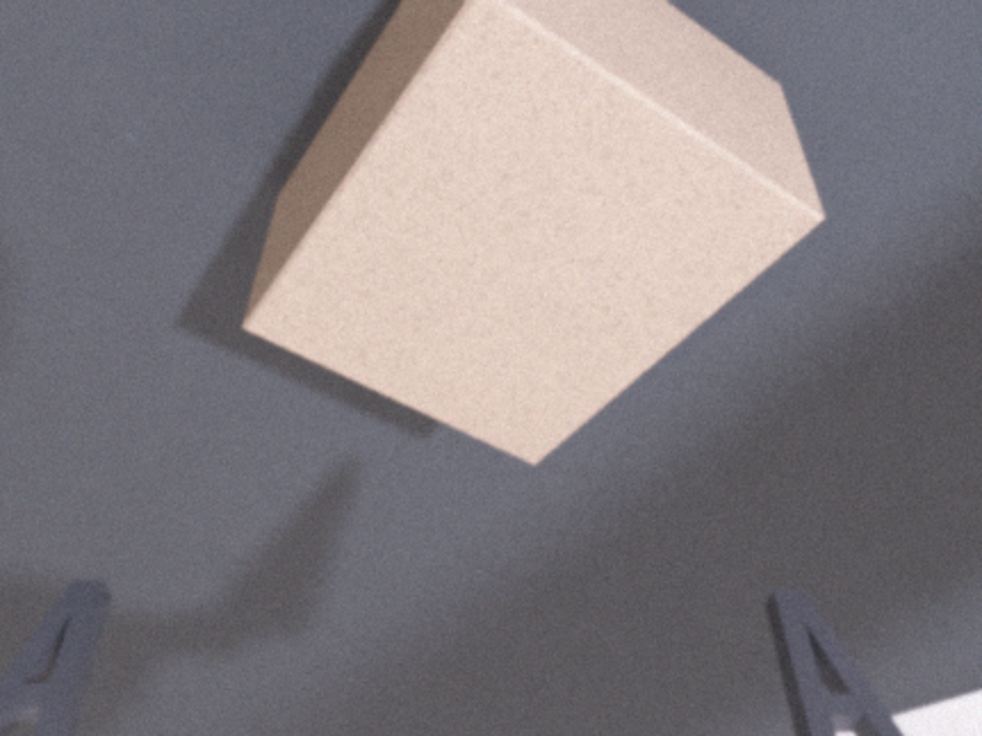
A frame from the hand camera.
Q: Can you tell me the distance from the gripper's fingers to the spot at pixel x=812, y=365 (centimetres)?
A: 16.7cm
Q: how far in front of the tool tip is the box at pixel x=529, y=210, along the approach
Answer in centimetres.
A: 7.3cm
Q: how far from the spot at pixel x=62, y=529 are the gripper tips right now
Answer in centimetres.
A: 24.3cm
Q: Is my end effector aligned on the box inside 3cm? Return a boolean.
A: true
